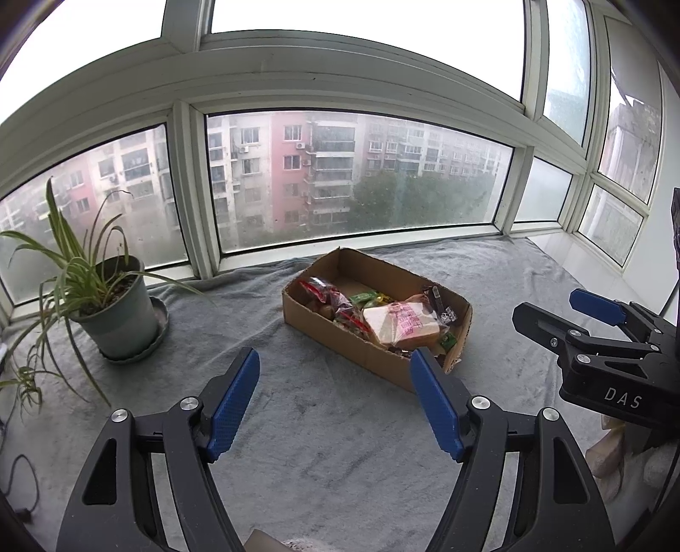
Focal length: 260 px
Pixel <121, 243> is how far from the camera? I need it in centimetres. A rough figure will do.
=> 39 centimetres
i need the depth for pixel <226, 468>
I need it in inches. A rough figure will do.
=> 9 inches
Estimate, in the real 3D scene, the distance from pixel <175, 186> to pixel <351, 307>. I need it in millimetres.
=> 337 millimetres
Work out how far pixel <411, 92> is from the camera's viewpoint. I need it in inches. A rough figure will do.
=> 14 inches
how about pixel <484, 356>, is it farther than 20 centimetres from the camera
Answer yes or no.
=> yes
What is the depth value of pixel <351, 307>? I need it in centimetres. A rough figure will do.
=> 36 centimetres
